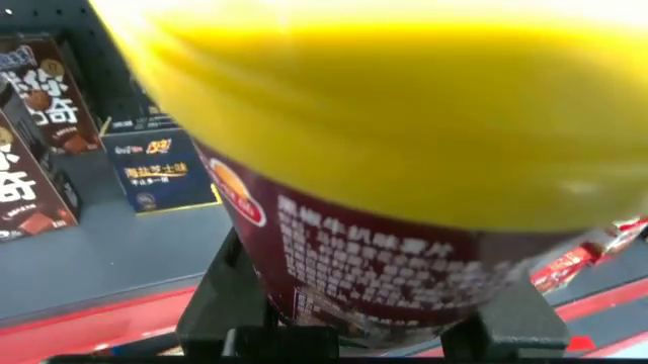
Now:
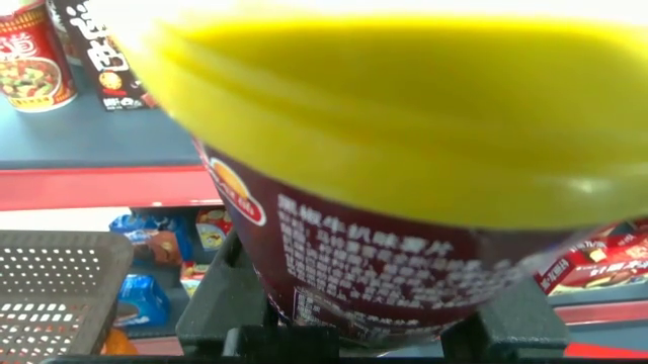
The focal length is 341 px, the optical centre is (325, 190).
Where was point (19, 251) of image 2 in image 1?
out of view
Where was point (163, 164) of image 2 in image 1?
[49, 311]
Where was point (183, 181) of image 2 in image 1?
[77, 326]
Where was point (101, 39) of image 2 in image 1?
out of view
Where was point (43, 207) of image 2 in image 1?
out of view
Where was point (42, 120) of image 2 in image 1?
out of view
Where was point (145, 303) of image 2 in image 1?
out of view
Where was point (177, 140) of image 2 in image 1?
[68, 272]
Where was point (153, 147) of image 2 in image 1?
[37, 289]
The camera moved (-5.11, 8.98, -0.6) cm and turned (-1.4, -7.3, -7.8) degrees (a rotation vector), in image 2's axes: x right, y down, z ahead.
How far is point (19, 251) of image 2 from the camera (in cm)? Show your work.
Same point in image 1: out of view, so can't triangulate
Depth by eye: about 31.0 cm
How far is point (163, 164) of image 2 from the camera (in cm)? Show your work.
Same point in image 1: (49, 311)
Lens distortion: small
Corrected for the turn = (49, 311) rotated by (1.4, 7.3, 7.8) degrees = (104, 259)
Parallax in y = 259 - 164 = 95 px
Pixels from centre = 259 - 190 = 69 px
Depth = (focal length * move down - pixels from centre * move ahead) / parallax = (341 * 8.98 - 69 * (-0.6)) / 95 = (3062.18 - (-41.4)) / 95 = 3103.58 / 95 = 32.7 cm
